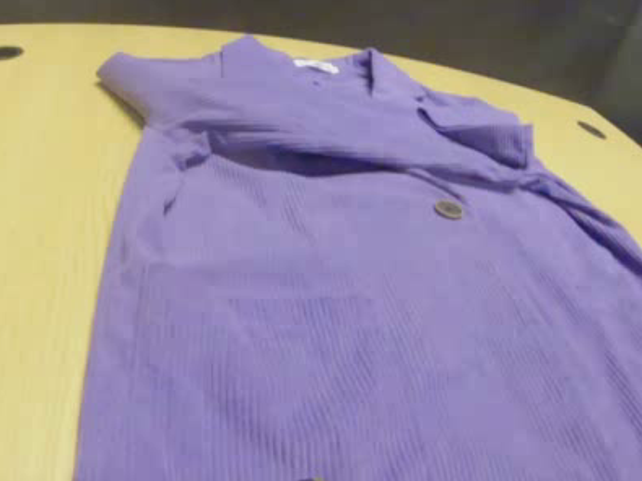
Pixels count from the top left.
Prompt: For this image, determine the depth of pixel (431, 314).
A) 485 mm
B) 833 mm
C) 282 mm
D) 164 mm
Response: C

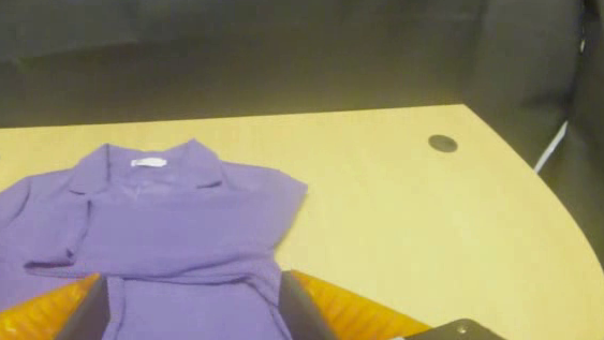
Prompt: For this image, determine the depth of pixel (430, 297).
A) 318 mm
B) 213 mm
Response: A

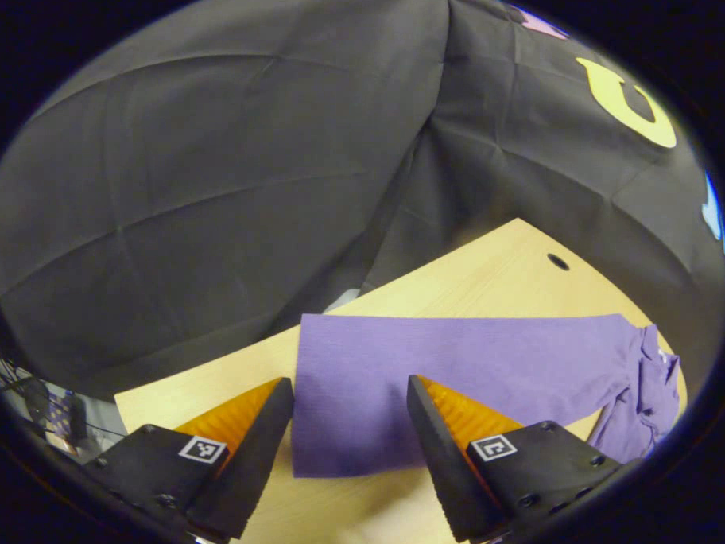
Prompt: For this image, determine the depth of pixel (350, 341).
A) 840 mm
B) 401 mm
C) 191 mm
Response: C

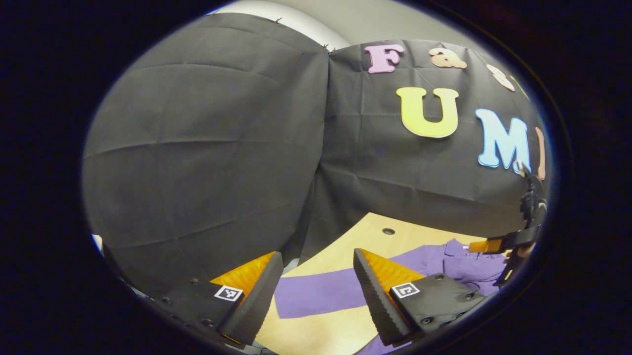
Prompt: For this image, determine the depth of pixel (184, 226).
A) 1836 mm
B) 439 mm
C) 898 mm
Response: B

